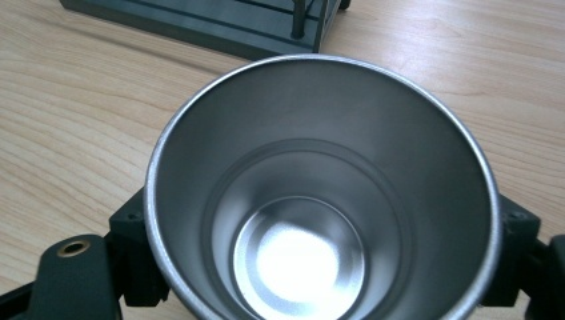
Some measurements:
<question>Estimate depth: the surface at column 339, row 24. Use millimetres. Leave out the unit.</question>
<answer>238</answer>
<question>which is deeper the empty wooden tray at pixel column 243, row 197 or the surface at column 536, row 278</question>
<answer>not in frame</answer>
